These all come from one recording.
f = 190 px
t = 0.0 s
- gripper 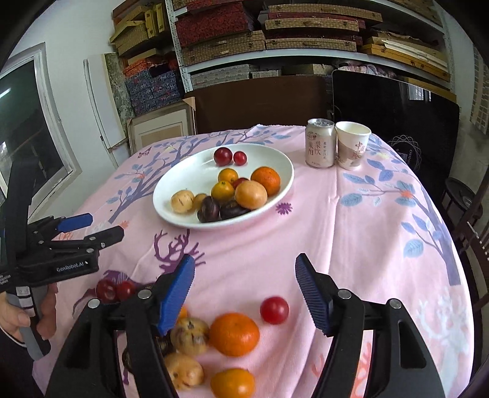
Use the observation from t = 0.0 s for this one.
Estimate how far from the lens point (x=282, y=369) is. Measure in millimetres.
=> 123 mm
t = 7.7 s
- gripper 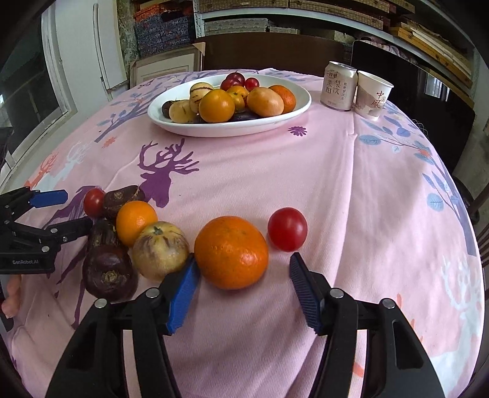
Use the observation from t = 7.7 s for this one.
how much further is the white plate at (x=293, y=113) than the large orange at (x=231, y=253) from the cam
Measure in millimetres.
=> 98 mm
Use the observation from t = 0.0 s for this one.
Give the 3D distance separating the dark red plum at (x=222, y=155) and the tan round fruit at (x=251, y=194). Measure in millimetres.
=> 181 mm
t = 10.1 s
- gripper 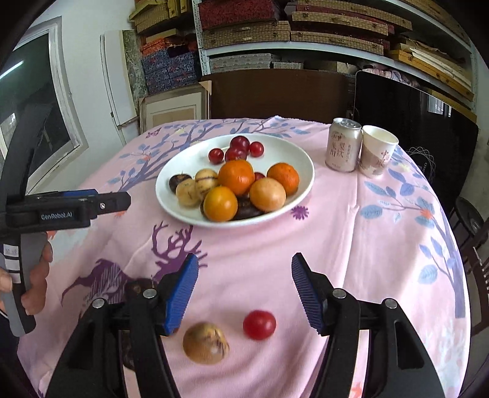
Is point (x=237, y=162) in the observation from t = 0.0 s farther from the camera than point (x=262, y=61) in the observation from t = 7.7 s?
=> no
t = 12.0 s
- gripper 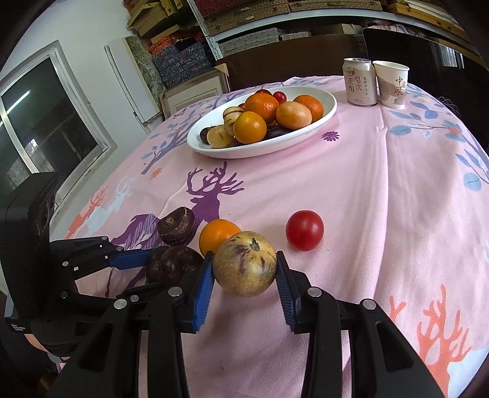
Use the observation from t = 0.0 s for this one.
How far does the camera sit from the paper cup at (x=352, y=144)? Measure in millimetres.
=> 293 mm
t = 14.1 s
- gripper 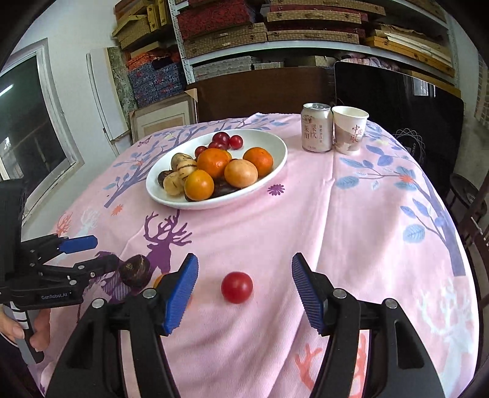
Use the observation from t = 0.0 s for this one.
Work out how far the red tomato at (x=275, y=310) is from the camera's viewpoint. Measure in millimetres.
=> 154 mm
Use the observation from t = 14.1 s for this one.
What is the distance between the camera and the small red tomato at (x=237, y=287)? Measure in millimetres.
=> 154 mm
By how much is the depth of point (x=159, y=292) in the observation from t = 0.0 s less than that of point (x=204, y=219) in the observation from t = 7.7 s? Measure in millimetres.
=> 76 mm
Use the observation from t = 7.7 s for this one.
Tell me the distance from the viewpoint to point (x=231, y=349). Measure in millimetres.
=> 92 mm
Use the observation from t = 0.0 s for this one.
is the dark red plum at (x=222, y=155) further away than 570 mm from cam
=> no
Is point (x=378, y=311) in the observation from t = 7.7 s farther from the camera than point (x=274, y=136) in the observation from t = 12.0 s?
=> no
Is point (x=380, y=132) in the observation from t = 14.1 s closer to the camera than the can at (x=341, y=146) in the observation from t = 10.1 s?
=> no
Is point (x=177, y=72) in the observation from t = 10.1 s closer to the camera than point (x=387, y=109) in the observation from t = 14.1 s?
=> no
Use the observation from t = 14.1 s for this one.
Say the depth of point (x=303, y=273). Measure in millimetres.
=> 96 mm
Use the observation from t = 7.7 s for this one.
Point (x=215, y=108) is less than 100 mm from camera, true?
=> no
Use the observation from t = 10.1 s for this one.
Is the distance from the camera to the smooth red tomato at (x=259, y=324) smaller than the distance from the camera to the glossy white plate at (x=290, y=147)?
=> yes
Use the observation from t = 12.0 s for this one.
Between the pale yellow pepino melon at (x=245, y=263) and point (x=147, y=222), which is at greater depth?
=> point (x=147, y=222)
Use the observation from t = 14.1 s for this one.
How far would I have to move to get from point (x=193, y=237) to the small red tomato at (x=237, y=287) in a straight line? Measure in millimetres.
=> 104 mm
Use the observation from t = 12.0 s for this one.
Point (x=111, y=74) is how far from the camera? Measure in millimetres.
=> 861 mm
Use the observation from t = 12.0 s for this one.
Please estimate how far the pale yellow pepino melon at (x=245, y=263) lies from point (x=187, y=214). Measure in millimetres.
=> 111 mm
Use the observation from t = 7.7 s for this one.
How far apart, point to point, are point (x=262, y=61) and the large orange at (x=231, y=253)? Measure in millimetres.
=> 1146 mm
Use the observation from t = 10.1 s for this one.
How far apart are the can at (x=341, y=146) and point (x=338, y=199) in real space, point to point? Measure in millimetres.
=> 100 mm
